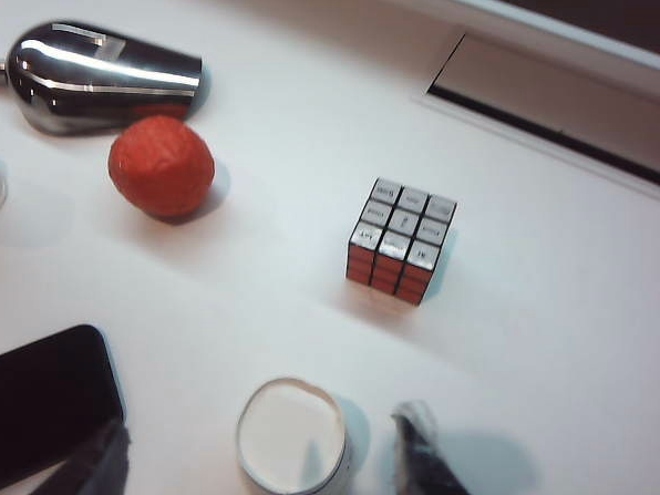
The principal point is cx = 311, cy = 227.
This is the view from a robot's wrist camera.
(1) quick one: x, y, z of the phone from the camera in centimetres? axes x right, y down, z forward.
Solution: (-17.9, 11.2, 32.3)
